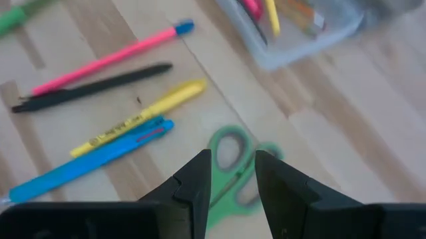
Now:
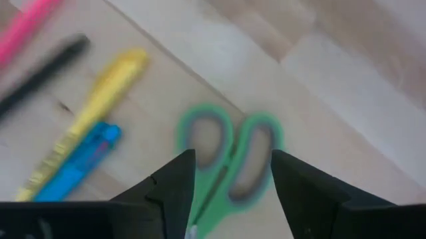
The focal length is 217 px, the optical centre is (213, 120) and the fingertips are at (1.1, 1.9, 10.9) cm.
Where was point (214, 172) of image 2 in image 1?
[230, 176]
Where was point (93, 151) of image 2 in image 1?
[150, 131]
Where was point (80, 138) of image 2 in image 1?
[144, 121]
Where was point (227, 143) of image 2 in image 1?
[245, 156]
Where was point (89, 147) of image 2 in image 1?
[149, 128]
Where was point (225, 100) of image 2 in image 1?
[247, 129]
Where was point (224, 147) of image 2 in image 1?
[241, 159]
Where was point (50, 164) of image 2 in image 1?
[116, 131]
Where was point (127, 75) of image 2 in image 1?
[188, 94]
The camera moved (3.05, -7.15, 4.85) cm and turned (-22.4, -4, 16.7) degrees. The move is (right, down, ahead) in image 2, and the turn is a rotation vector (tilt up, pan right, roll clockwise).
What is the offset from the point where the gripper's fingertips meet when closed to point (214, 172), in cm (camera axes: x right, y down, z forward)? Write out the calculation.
Same point in image 1: (230, 176)
Lens distortion: small
With the camera's turn undone = (230, 176) rotated by (22.4, 4, -16.7) degrees = (248, 82)
Shift in y = 82 - 172 = -90 px
Pixels from centre = 82 - 120 = -38 px
Depth = (focal length * move down - pixels from centre * move ahead) / shift = (217 * (-7.15) - (-38) * 4.85) / (-90) = (-1551.55 - (-184.3)) / (-90) = -1367.25 / (-90) = 15.2 cm
Right of the camera = (x - centre x) * depth / focal length = (214 - 213) * 15.2 / 217 = 0.1 cm
Down from the camera = (y - centre y) * depth / focal length = (172 - 120) * 15.2 / 217 = 3.6 cm
From the fingertips = (right, down, depth) - fingertips = (0.1, 3.6, 15.2) - (1.1, 1.9, 10.9) = (-1.0, 1.7, 4.3) cm
Between the fingers? no
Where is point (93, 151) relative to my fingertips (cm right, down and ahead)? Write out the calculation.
Same point in image 1: (150, 131)
Lens distortion: small
With the camera's turn undone = (150, 131) rotated by (22.4, 4, -16.7) degrees = (157, 62)
Shift in y = 62 - 151 = -89 px
Pixels from centre = 62 - 120 = -58 px
Depth = (focal length * move down - pixels from centre * move ahead) / shift = (217 * (-7.15) - (-58) * 4.85) / (-89) = (-1551.55 - (-281.3)) / (-89) = -1270.25 / (-89) = 14.3 cm
Right of the camera = (x - centre x) * depth / focal length = (93 - 213) * 14.3 / 217 = -7.9 cm
Down from the camera = (y - centre y) * depth / focal length = (151 - 120) * 14.3 / 217 = 2.0 cm
From the fingertips = (right, down, depth) - fingertips = (-7.9, 2.0, 14.3) - (1.1, 1.9, 10.9) = (-9.0, 0.1, 3.4) cm
Between the fingers? no
